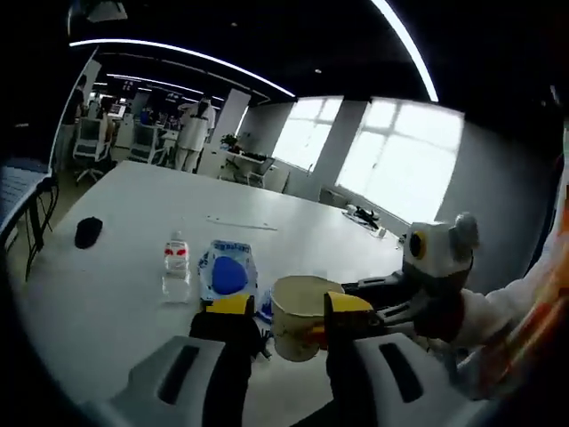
distance from camera to the spot at pixel x=157, y=146?
(A) 11.0 feet
(B) 6.9 feet
(B)
Out of the spot at pixel x=428, y=242 and the spot at pixel x=374, y=138, which is closer in?
(A) the spot at pixel x=428, y=242
(B) the spot at pixel x=374, y=138
(A)
Range to the spot at pixel x=262, y=164?
(A) 11.4 feet
(B) 29.8 feet
(C) 18.4 feet
(A)
Compute the depth of the spot at pixel x=404, y=114 in camera coordinates.
(A) 13.2 feet
(B) 7.4 feet
(B)
What is the depth value of the spot at pixel x=285, y=116?
(A) 15.5 feet
(B) 24.4 feet
(A)
Length of the straight line joining the spot at pixel x=262, y=164 and the spot at pixel x=404, y=114?
(A) 2.0 feet
(B) 5.4 feet
(C) 8.8 feet
(D) 3.2 feet
(C)
What's the as-the-crow-flies distance from the spot at pixel x=157, y=146 to the spot at pixel x=428, y=242?
(A) 9.8 feet
(B) 4.6 feet
(C) 2.2 feet
(A)
